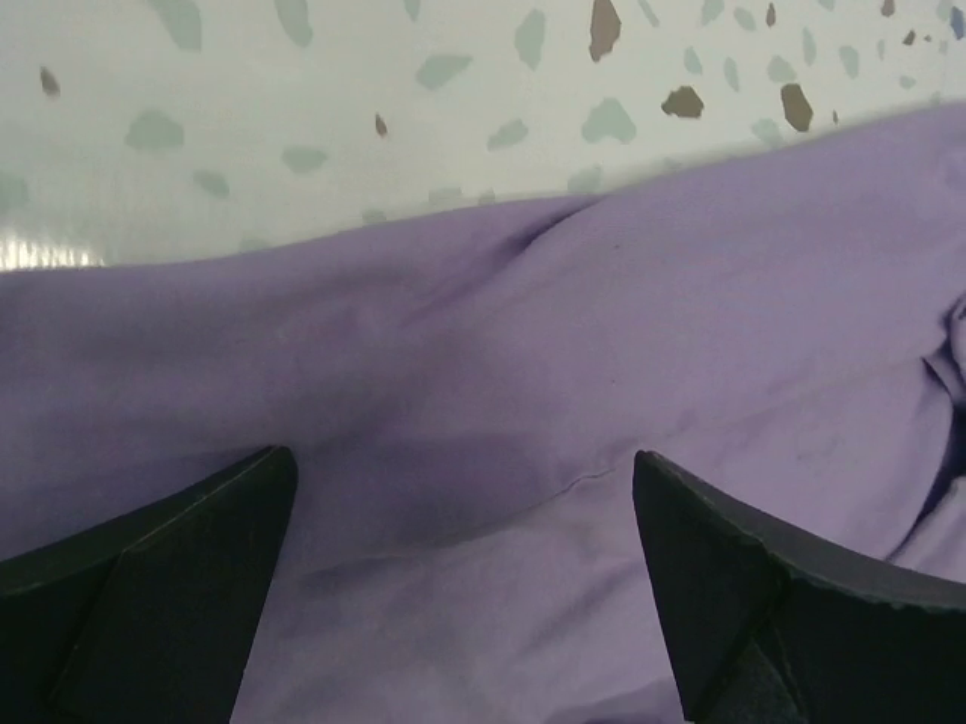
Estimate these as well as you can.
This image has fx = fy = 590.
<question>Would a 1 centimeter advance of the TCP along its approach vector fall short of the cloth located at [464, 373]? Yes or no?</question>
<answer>yes</answer>
